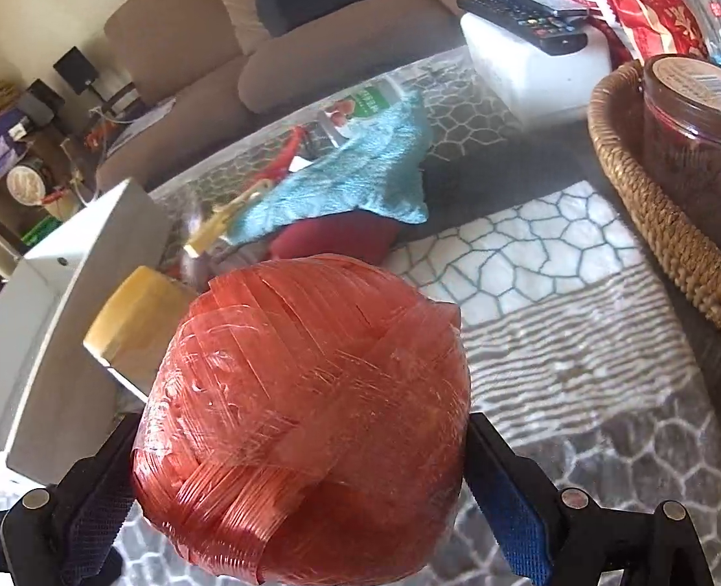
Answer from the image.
How far is pixel 464,205 from me, looking through this camera (cm)? No need to be exact.
30
what's the real distance pixel 464,205 to pixel 499,142
Report lengths in cm. No need to be exact.
9
Can you estimate how far pixel 522,194 is from pixel 227,67 (cm)? No need to be exact.
133
I'm trying to figure out if pixel 227,67 or pixel 114,502 is closer to the camera. Which?
pixel 114,502
Depth estimate for pixel 499,142, please. Report lengths in cm. No need to be exact.
33
Depth reading at pixel 522,194 (cm)? No need to be exact.
28
Which object lies further away from the lens, pixel 418,253 or pixel 178,148?
pixel 178,148
